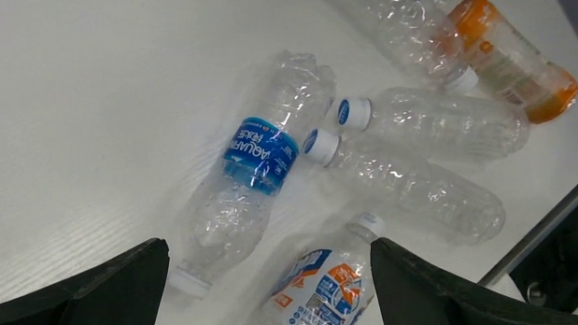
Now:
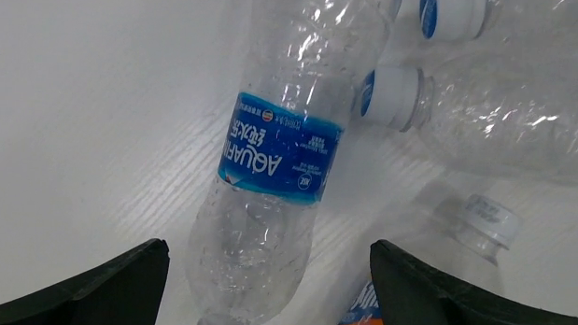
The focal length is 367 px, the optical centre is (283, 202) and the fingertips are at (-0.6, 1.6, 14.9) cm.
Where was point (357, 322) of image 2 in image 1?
[290, 281]
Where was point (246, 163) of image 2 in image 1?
[248, 151]
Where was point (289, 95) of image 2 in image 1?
[278, 122]
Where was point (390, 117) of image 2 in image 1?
[322, 155]
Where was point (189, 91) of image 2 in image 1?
[200, 119]
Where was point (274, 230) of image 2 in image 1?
[250, 200]
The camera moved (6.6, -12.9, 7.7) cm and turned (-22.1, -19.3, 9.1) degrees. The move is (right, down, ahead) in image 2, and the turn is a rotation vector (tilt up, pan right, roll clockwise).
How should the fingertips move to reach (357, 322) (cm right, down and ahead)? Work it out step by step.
Match in image 1: (290, 281)
Lens distortion: small
With the camera's turn undone = (290, 281) rotated by (22.1, 19.3, -9.1) degrees = (422, 124)
Parallax in y = 124 − 322 = -198 px
Pixels from centre = 124 − 202 = -78 px
Depth = (focal length × move down − pixels from centre × move ahead) / parallax = (367 × (-12.9) − (-78) × 7.7) / (-198) = (-4734.3 − (-600.6)) / (-198) = -4133.7 / (-198) = 20.9 cm
Right of the camera = (x − centre x) × depth / focal length = (357 − 283) × 20.9 / 367 = 4.2 cm
Down from the camera = (y − centre y) × depth / focal length = (322 − 202) × 20.9 / 367 = 6.8 cm
From the fingertips = (right, down, depth) − fingertips = (4.2, 6.8, 20.9) − (-0.6, 1.6, 14.9) = (4.8, 5.2, 6.0) cm
Between the fingers? no
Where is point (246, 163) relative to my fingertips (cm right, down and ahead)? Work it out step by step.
Match in image 1: (248, 151)
Lens distortion: small
With the camera's turn undone = (248, 151) rotated by (22.1, 19.3, -9.1) degrees = (357, -17)
Parallax in y = -17 − 163 = -180 px
Pixels from centre = -17 − 202 = -219 px
Depth = (focal length × move down − pixels from centre × move ahead) / parallax = (367 × (-12.9) − (-219) × 7.7) / (-180) = (-4734.3 − (-1686.3)) / (-180) = -3048 / (-180) = 16.9 cm
Right of the camera = (x − centre x) × depth / focal length = (246 − 283) × 16.9 / 367 = -1.7 cm
Down from the camera = (y − centre y) × depth / focal length = (163 − 202) × 16.9 / 367 = -1.8 cm
From the fingertips = (right, down, depth) − fingertips = (-1.7, -1.8, 16.9) − (-0.6, 1.6, 14.9) = (-1.1, -3.4, 2.0) cm
Between the fingers? no
